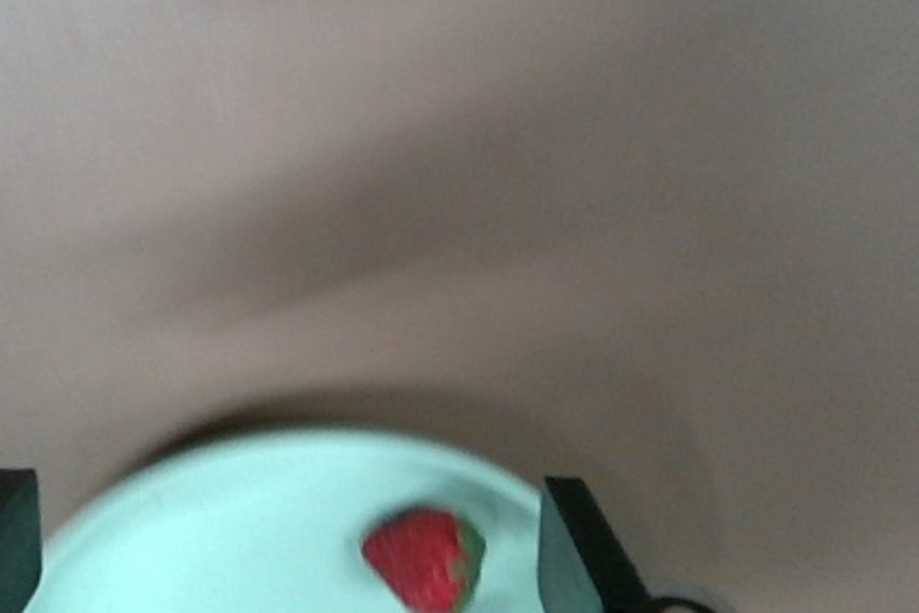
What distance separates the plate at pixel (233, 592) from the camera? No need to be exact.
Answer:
28cm
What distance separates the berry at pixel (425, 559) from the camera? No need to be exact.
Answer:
26cm
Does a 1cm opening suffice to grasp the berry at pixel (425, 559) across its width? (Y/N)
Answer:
N
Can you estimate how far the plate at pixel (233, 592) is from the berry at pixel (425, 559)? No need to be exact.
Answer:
7cm
